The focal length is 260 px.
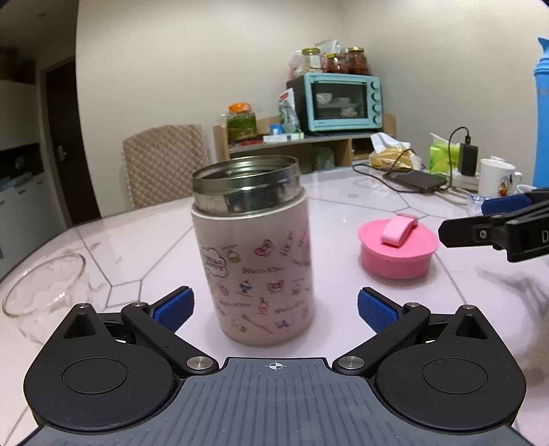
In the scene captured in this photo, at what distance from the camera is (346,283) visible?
0.827 ft

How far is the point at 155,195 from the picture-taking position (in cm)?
113.9

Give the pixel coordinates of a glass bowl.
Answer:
(41, 285)

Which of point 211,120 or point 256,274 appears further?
point 211,120

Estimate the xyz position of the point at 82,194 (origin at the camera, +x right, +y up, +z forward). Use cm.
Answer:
(-221.2, 37.3, 232.1)

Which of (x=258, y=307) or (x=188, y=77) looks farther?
(x=188, y=77)

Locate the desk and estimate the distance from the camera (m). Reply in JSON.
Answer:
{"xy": [343, 213], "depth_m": 0.420}

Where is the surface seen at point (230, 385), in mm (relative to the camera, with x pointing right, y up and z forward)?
(-11, -39, 54)

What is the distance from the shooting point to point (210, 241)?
16.1 centimetres

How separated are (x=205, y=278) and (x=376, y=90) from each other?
1316 mm

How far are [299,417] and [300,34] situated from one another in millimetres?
1663

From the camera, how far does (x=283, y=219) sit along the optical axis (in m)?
0.157

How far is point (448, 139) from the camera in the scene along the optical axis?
88.9 cm

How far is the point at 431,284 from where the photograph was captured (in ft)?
0.749

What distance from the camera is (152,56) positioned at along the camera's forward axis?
102.5 centimetres

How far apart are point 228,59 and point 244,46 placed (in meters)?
0.120

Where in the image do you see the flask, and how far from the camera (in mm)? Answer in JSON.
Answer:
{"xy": [254, 254], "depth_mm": 158}

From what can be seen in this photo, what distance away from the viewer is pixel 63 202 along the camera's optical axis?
225.4cm

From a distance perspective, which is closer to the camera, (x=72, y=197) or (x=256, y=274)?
(x=256, y=274)
